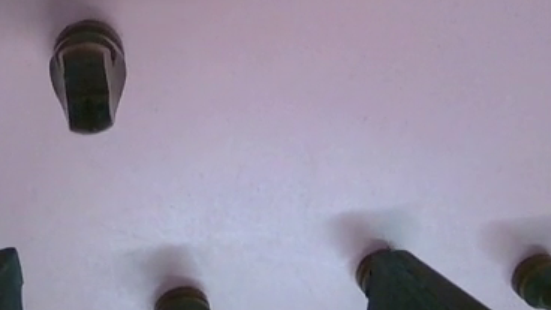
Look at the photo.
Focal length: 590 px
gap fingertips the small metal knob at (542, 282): 13.4 cm
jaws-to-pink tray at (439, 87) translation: 6.6 cm right, then 0.1 cm up, then 7.1 cm forward
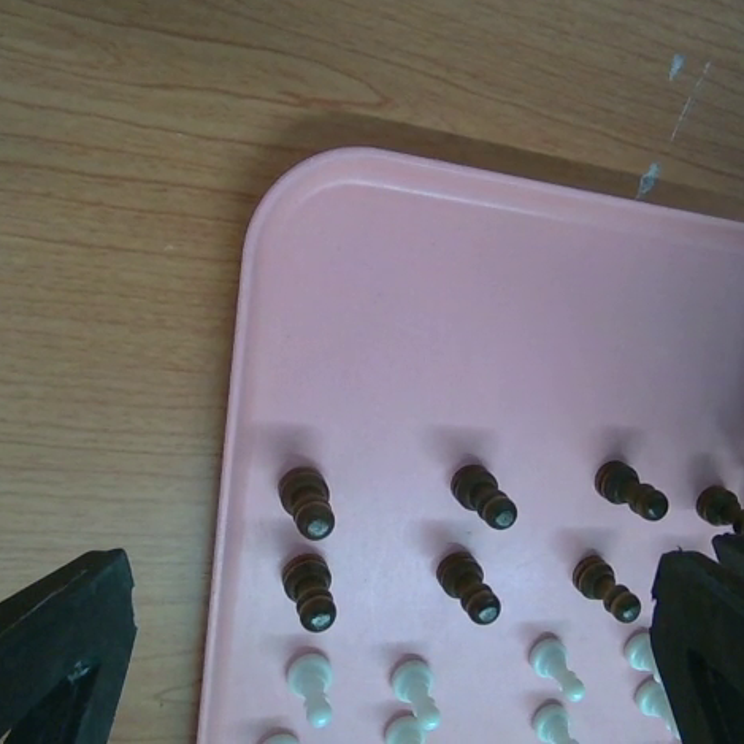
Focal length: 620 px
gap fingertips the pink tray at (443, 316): 12.2 cm
